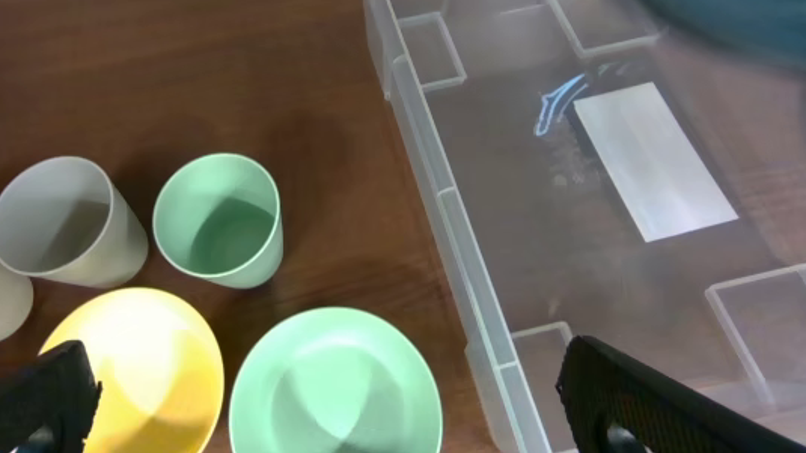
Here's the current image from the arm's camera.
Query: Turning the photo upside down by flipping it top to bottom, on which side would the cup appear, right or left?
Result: left
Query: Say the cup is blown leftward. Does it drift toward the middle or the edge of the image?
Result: the edge
